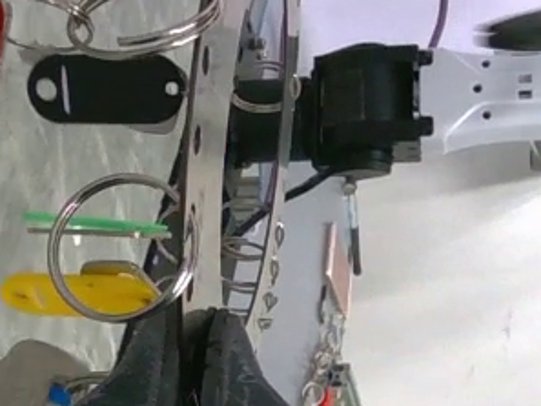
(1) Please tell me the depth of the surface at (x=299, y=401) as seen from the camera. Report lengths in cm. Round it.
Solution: about 82 centimeters
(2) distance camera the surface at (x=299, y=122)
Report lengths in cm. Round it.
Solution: about 56 centimeters
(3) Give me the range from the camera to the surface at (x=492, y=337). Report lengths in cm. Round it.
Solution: about 177 centimeters
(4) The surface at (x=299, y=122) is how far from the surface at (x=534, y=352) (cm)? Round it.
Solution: about 142 centimeters
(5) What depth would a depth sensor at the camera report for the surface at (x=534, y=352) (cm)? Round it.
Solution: about 180 centimeters
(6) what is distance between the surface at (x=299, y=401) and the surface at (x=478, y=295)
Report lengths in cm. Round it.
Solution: about 91 centimeters
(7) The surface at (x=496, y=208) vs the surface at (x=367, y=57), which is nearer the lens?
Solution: the surface at (x=367, y=57)
